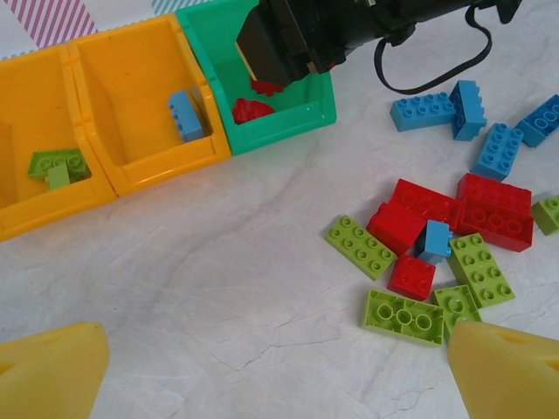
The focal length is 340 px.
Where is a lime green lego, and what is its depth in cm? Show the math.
Position in the image: (408, 319)
Edge pixels: (400, 336), (409, 299)
Size in the image = √((409 - 400)² + (336 - 299)²) = 38 px
Real size ≈ 3.2 cm
Distance = focal length · real size / size in the image = 340 · 3.2 / 38 = 28.6 cm
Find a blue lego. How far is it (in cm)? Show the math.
Position in the image: (468, 121)
Edge pixels: (466, 81), (470, 140)
Size in the image = √((470 - 466)² + (140 - 81)²) = 59 px
Real size ≈ 6.9 cm
Distance = focal length · real size / size in the image = 340 · 6.9 / 59 = 39.8 cm
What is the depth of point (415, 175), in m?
0.37
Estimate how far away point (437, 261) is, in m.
0.31
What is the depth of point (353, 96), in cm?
42.5
